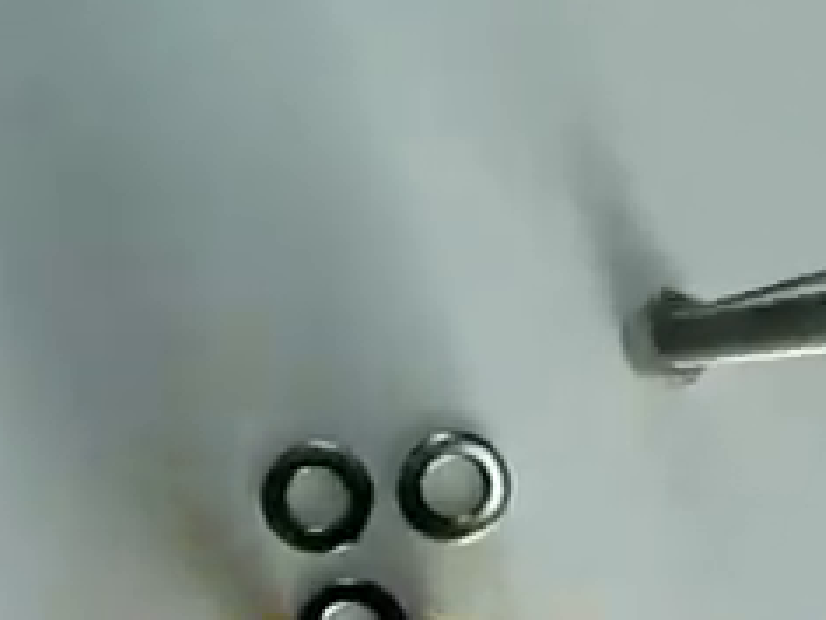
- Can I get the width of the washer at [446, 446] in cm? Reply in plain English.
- Close to 1.8 cm.
